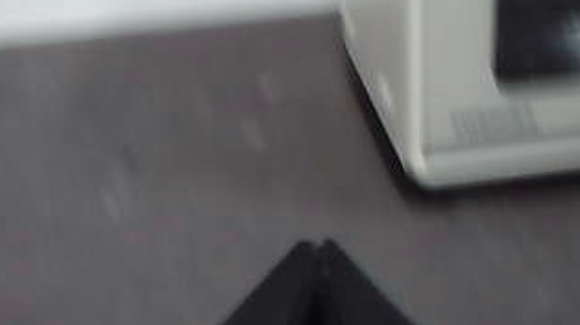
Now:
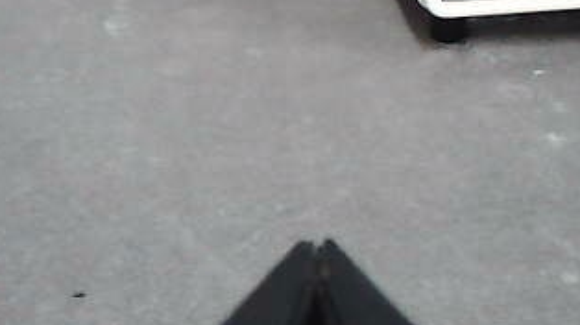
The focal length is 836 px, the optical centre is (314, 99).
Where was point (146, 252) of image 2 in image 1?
out of view
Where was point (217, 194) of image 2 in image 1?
out of view
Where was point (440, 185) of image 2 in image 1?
out of view
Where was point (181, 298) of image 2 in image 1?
out of view
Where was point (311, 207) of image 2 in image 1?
out of view
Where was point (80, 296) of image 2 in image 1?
out of view
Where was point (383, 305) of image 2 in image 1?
on the gripper
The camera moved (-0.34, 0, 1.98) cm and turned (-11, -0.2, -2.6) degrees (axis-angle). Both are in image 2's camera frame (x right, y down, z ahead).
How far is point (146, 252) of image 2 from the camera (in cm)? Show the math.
In image 1: out of view, so can't triangulate
Depth: about 29.7 cm
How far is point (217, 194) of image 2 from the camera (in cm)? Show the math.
In image 1: out of view, so can't triangulate
Depth: about 32.3 cm
